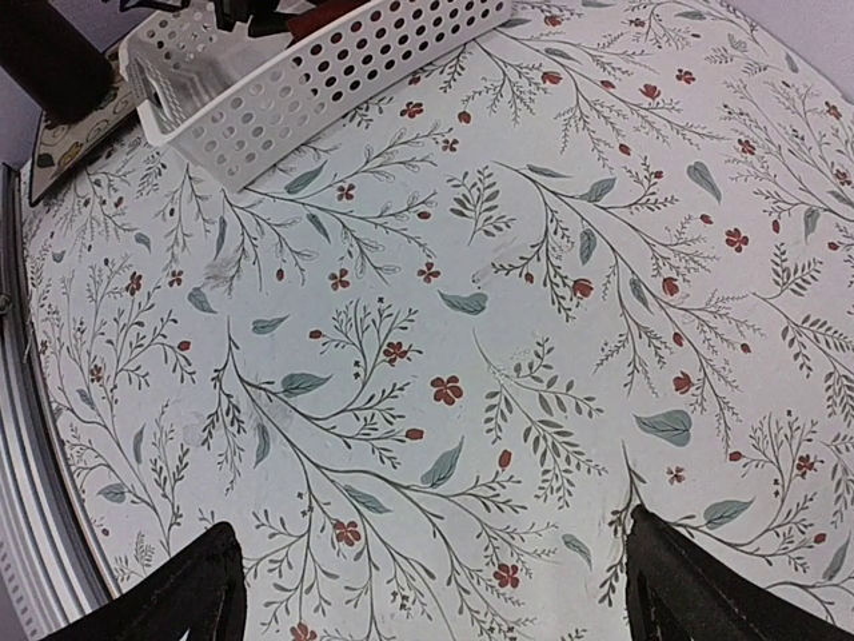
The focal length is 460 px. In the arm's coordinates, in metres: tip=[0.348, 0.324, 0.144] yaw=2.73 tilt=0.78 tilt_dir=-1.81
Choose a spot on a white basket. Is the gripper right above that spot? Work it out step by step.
White basket: pixel (235, 99)
Spot straight below the gripper: (477, 501)
Error right in the picture: about -0.123 m
Error up in the picture: about 0.220 m
Picture right, in the arm's axes = (cos(yaw), sin(yaw)) = (cos(2.73), sin(2.73)) = (-0.916, 0.400)
Picture up, in the arm's axes = (-sin(yaw), cos(yaw)) = (-0.400, -0.916)
Move = error right * picture right + error up * picture up = -0.123 * (-0.916, 0.400) + 0.220 * (-0.400, -0.916) = (0.025, -0.251) m
Target = tip + move = (0.348, 0.324) + (0.025, -0.251) = (0.373, 0.073) m
Length of the move = sqrt(0.025^2 + (-0.251)^2) = 0.252 m
Lined up (within 0.02 m)? 0.252 >= 0.02, so no
